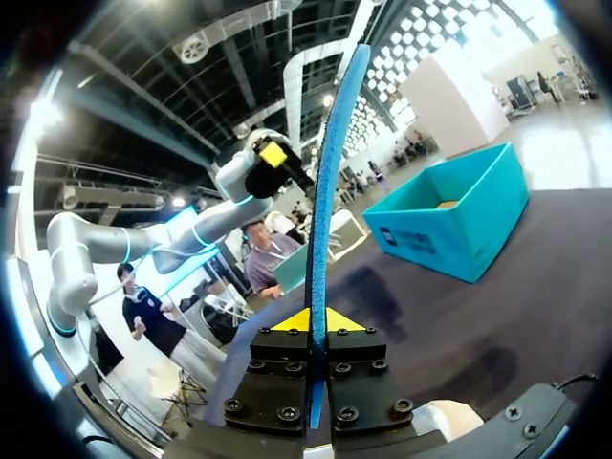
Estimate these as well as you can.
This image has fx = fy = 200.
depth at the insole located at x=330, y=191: 8 cm
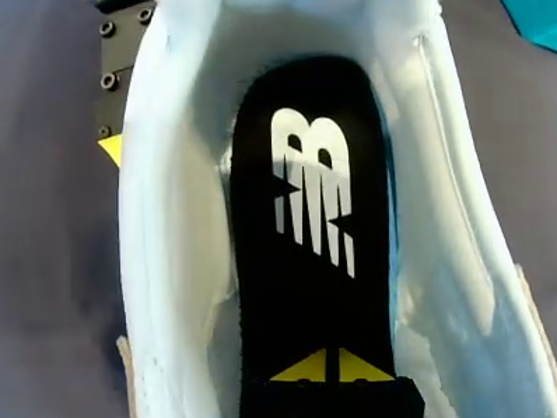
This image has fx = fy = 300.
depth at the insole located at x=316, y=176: 10 cm
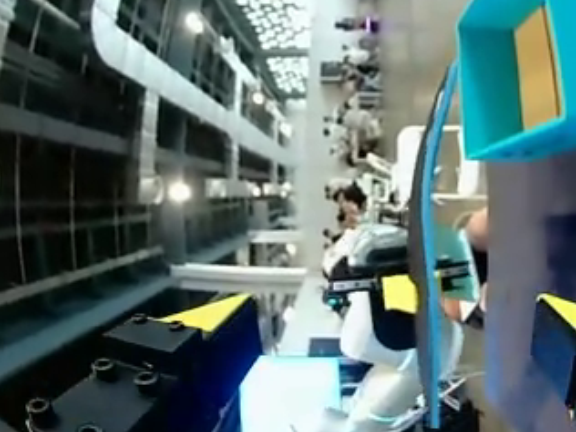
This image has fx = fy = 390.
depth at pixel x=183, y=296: 762 cm
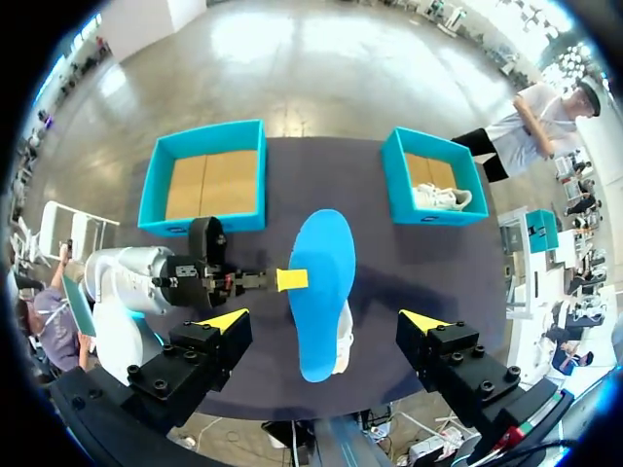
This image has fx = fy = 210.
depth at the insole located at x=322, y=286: 26 cm
